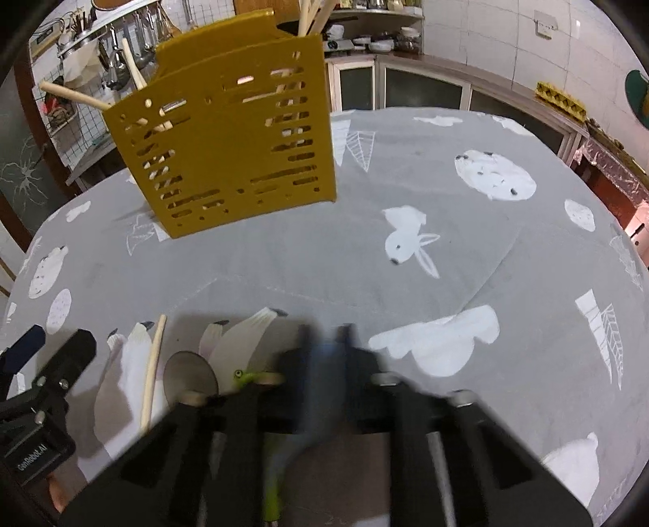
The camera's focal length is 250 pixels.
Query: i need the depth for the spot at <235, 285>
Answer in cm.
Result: 15.7
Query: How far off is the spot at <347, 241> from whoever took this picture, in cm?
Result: 17.1
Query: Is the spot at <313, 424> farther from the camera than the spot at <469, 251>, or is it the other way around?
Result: spot at <469, 251>
